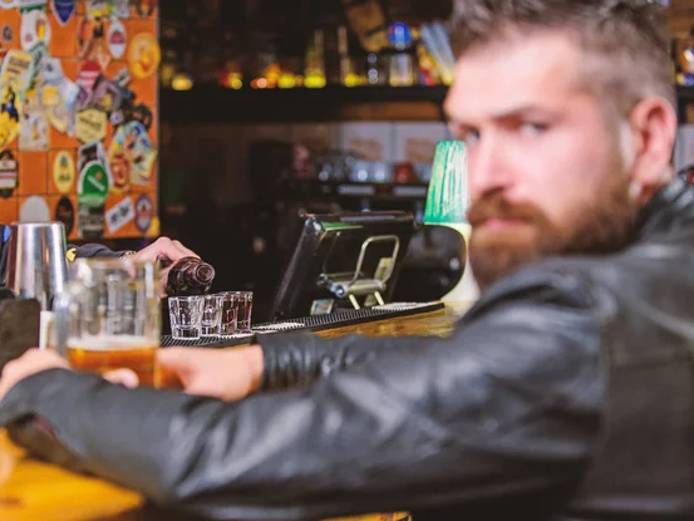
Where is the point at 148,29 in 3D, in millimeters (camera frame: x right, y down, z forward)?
(-831, -968, 4685)

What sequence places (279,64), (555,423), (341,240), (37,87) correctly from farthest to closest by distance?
(279,64), (37,87), (341,240), (555,423)

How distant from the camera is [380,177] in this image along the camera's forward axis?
682 centimetres

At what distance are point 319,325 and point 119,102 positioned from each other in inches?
91.3

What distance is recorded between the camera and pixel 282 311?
2.90m

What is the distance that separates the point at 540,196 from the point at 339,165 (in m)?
5.58

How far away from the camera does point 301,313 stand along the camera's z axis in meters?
2.97

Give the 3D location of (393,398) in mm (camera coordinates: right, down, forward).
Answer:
(42, 124, 1003)

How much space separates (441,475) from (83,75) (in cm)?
372

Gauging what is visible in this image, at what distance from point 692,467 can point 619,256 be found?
209 millimetres

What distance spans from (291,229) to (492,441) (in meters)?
5.54

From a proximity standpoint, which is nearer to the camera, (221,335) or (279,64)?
(221,335)

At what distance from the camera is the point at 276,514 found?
103 centimetres

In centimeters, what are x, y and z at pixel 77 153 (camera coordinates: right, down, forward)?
(-107, -42, 443)

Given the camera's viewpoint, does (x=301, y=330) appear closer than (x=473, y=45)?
No

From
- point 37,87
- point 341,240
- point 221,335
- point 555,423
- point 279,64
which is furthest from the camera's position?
point 279,64

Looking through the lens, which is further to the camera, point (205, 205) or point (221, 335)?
point (205, 205)

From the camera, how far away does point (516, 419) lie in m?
0.98

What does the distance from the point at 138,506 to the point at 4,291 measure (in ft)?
2.18

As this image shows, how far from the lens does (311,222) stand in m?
2.85

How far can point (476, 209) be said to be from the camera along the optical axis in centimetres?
117

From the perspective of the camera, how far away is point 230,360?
145 centimetres

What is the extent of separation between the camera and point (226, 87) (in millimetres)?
6638
